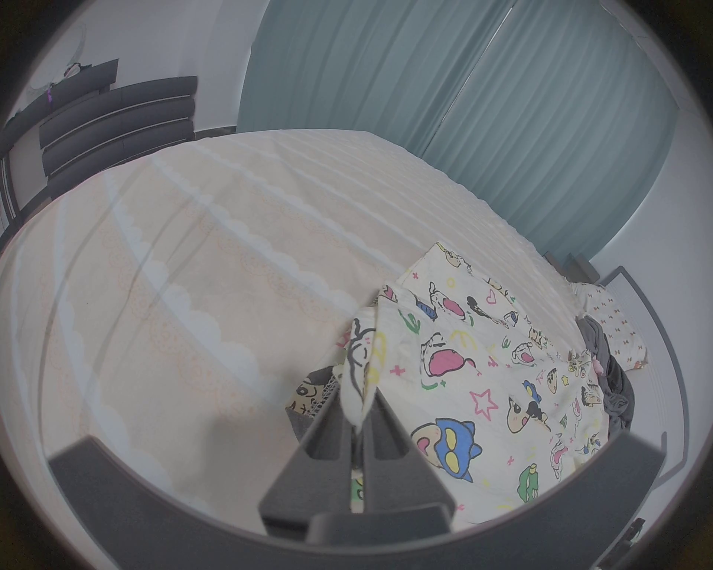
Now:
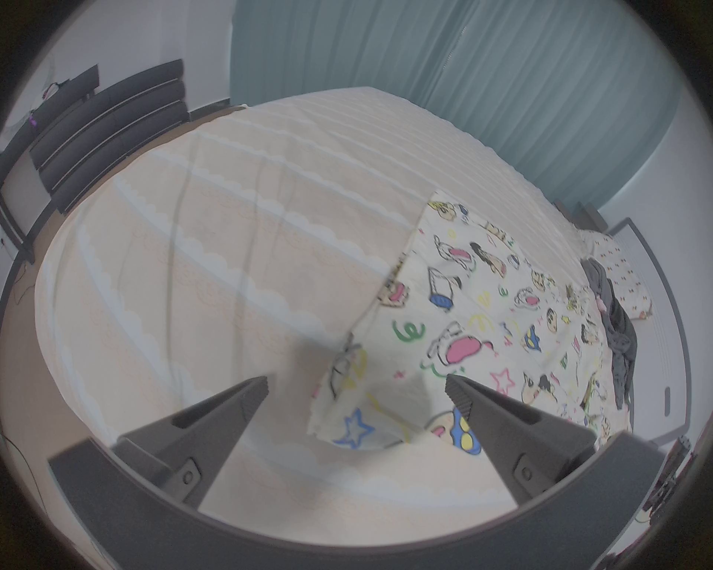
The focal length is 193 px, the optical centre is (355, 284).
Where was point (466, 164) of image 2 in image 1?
[457, 217]
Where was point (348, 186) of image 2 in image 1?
[278, 246]
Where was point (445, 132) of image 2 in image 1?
[438, 181]
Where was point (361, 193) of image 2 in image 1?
[294, 257]
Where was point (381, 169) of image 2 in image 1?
[341, 220]
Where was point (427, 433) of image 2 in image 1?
moved
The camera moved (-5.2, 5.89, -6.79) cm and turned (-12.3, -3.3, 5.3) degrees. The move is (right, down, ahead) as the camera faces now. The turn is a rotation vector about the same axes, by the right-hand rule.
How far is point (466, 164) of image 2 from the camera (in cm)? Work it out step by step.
Match in image 1: (457, 217)
Lens distortion: too large to triangulate
Depth ≈ 43.3 cm
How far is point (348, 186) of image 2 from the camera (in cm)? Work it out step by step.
Match in image 1: (278, 246)
Lens distortion: small
Corrected for the turn = (278, 246) rotated by (12.3, 3.3, -5.3) degrees = (281, 209)
Shift in x = 281 - 348 = -67 px
Pixels from centre = 281 - 355 = -74 px
Depth = (focal length * move right - pixels from centre * move ahead) / shift = (193 * (-5.2) - (-74) * (-6.79)) / (-67) = (-1003.6 - 502.46) / (-67) = -1506.06 / (-67) = 22.5 cm
